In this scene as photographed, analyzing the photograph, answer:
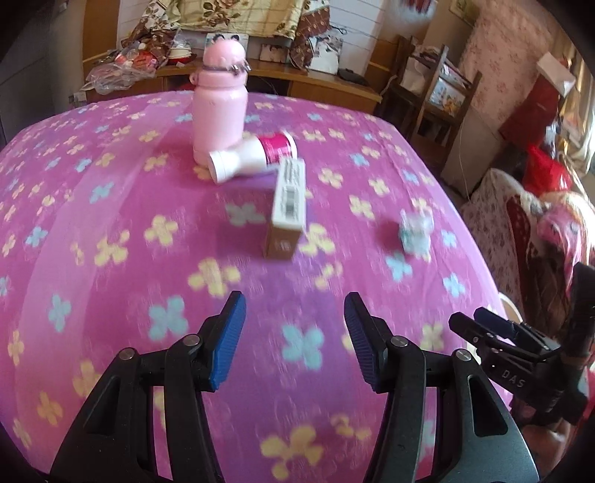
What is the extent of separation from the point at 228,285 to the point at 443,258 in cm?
27.6

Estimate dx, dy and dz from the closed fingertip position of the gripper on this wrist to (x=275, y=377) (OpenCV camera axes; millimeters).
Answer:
(-14, 66, 19)

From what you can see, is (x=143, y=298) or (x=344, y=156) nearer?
(x=143, y=298)

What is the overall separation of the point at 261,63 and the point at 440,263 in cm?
140.9

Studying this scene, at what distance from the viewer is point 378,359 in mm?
70

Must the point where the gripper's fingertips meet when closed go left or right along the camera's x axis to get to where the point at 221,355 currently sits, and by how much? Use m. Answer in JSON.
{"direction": "left", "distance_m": 0.027}

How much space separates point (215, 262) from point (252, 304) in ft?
0.171

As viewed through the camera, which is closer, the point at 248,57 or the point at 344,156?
the point at 344,156

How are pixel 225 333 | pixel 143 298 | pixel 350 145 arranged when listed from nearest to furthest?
pixel 225 333 → pixel 143 298 → pixel 350 145

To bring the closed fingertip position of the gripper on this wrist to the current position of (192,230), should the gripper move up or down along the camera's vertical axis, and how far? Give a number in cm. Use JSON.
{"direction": "up", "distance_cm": 4.7}

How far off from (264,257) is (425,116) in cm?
139.2

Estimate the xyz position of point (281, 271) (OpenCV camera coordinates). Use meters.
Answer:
(-0.012, 0.026, 0.208)

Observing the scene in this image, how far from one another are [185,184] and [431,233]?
0.342 m

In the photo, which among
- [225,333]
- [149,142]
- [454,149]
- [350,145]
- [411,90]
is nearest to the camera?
[225,333]

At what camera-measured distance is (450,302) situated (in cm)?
22.6

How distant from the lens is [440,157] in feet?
3.893

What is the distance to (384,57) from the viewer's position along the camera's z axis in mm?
1093

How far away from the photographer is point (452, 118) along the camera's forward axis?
1034 mm

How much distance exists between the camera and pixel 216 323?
9.0 centimetres

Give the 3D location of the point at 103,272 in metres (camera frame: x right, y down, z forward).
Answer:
(-0.182, 0.028, 0.161)

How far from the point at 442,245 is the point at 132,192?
0.427m

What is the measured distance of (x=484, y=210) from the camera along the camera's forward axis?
700 mm

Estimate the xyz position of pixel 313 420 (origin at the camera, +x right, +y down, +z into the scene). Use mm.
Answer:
(14, 132, 132)

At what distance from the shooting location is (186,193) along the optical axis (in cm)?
24.2

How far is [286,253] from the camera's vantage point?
0.205 m

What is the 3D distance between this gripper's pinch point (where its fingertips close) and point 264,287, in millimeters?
69

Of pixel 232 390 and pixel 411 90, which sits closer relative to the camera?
pixel 232 390
